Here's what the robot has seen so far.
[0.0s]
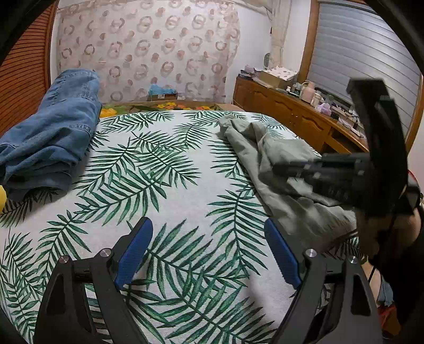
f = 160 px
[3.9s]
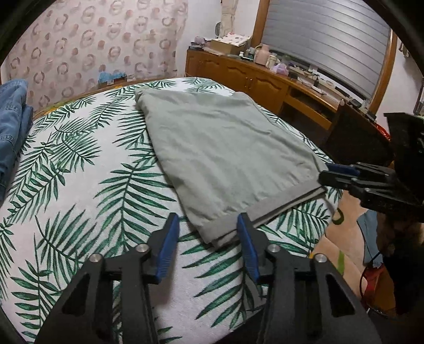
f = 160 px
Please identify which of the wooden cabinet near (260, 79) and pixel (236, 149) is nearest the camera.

pixel (236, 149)

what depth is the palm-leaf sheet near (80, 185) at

5.6 inches

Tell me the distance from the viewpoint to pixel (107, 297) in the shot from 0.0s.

1.6 inches

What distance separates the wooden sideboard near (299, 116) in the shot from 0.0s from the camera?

52.8 inches

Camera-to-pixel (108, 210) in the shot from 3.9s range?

5.2 inches

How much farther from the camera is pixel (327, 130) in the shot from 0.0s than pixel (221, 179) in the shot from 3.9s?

37.2 inches

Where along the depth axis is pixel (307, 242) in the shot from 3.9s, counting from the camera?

5.5 inches

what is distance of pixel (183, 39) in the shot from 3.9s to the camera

61.7 inches

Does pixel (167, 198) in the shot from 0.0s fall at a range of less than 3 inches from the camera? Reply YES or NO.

NO

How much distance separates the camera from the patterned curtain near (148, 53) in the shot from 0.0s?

55.5 inches

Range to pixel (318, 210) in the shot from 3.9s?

6.7 inches

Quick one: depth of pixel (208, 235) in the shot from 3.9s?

4.9 inches

